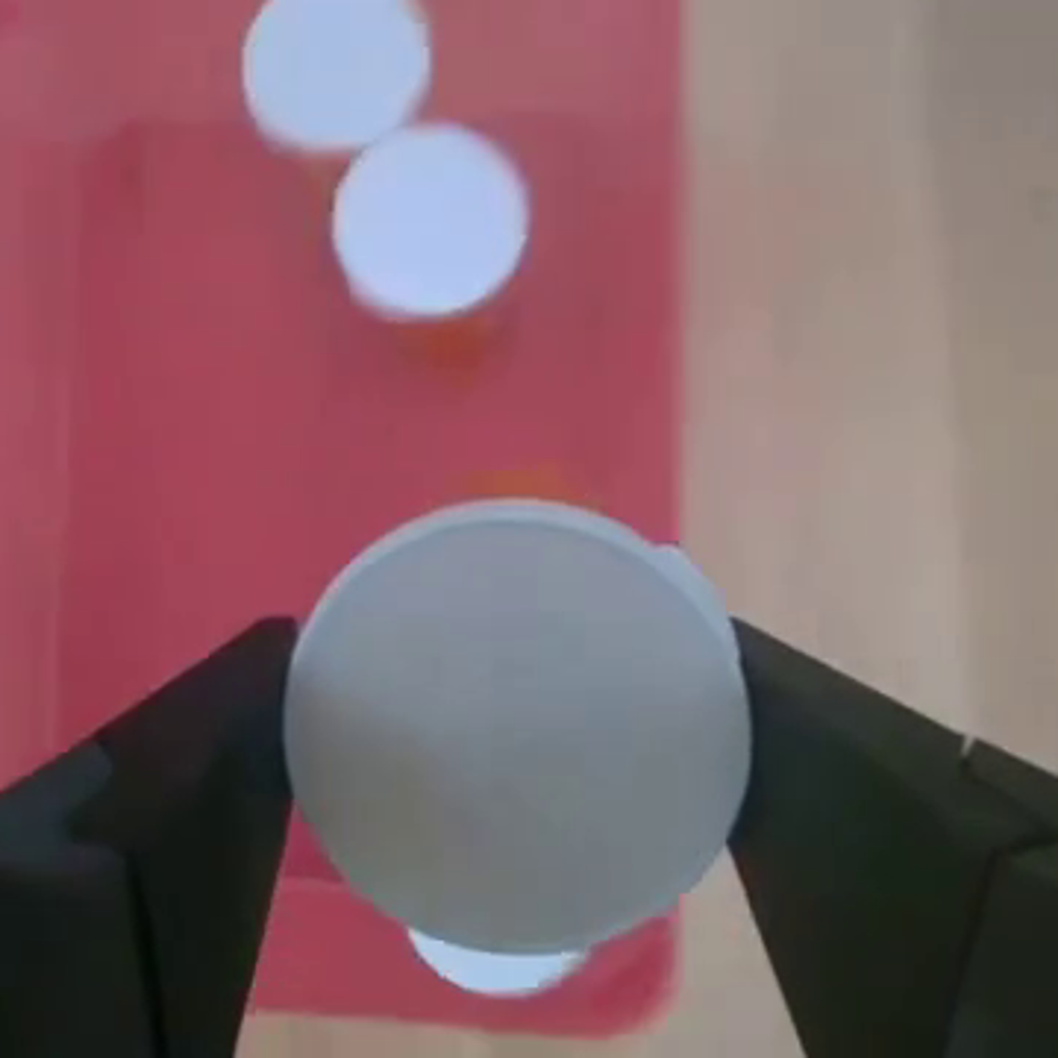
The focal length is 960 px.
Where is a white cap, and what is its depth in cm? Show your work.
Location: (518, 703)
Edge pixels: (517, 501), (517, 953)
Size in pixels = 953 - 501 = 452 px
Actual size ≈ 4.5 cm
Distance = focal length × actual size / size in pixels = 960 × 4.5 / 452 = 9.6 cm
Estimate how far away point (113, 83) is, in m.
0.305
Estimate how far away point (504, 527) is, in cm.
9.2
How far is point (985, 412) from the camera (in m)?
0.267
